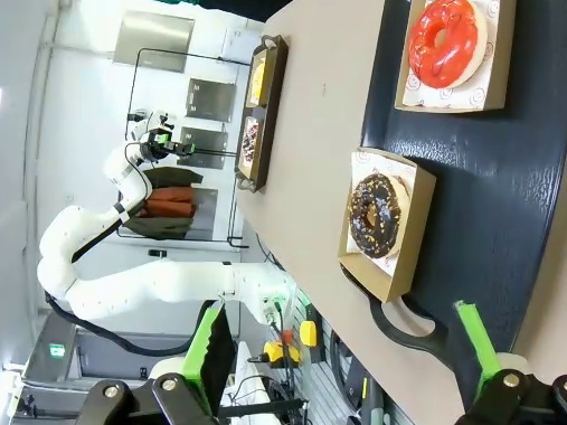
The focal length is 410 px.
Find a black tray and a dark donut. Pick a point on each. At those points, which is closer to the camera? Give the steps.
Black tray: pixel (494, 162), depth: about 32.9 cm
Dark donut: pixel (372, 201), depth: about 43.7 cm
Compare the depths: 32.9 < 43.7
Closer: black tray
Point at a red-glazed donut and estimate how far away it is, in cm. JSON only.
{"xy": [443, 65], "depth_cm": 34.4}
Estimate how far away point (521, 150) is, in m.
0.303
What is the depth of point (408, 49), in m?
0.400
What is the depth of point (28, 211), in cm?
362.4
